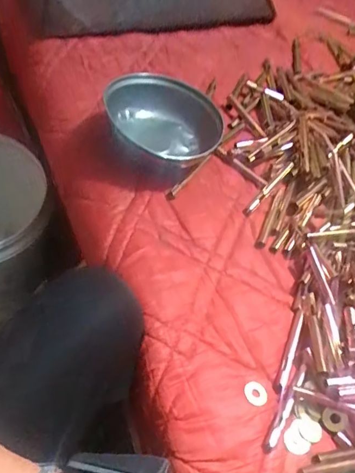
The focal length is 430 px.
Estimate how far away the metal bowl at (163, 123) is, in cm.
49.7
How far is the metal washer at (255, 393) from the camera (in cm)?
38.4
